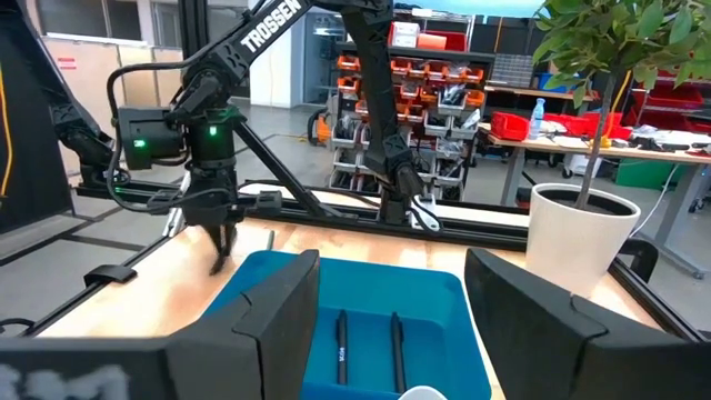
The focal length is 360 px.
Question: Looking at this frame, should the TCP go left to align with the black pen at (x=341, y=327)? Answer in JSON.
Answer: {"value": true}

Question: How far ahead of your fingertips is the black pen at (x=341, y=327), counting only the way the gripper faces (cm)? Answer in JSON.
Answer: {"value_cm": 23.7}

